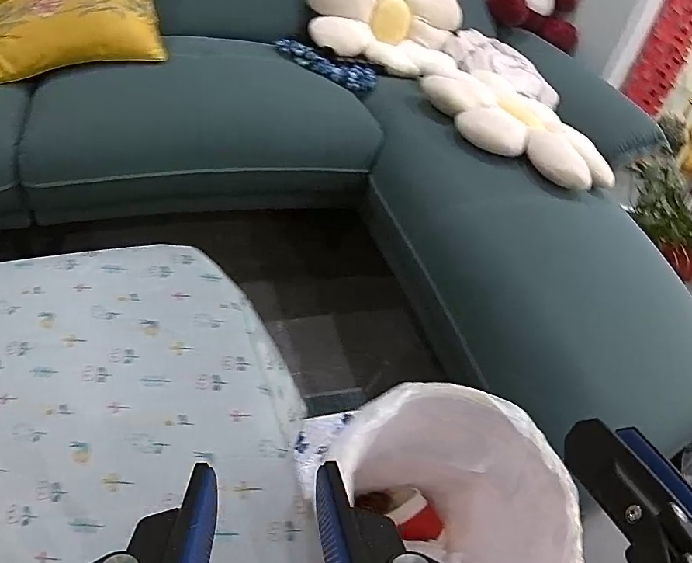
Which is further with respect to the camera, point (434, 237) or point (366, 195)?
point (366, 195)

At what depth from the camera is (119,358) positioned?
364 millimetres

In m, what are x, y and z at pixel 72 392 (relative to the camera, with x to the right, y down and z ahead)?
(-0.216, 0.084, 0.327)

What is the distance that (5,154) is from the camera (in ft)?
2.096

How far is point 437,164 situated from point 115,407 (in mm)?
734

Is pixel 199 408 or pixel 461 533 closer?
pixel 199 408

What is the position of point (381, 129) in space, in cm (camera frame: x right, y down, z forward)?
(8.2, -32.4, 98.4)

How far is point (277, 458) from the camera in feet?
1.143

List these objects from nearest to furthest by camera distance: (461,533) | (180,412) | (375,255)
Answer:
(180,412), (461,533), (375,255)

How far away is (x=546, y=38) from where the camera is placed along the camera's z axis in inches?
60.01

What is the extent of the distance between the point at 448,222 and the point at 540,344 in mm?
264

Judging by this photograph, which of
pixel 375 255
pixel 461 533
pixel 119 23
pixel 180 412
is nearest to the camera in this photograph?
pixel 180 412

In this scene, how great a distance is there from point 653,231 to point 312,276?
1316mm

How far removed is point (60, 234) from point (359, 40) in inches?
36.00

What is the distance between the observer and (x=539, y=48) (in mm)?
1468

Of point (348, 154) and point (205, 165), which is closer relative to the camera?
point (205, 165)

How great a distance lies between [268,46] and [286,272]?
584 millimetres

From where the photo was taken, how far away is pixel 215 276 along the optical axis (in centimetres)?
46.4

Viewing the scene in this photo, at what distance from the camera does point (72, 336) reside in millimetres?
362

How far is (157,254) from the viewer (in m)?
0.460

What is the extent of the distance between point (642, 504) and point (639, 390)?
2.186 feet

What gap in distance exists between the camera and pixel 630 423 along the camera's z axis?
59.6cm

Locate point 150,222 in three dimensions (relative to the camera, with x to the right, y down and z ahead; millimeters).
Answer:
(-464, -153, 1083)
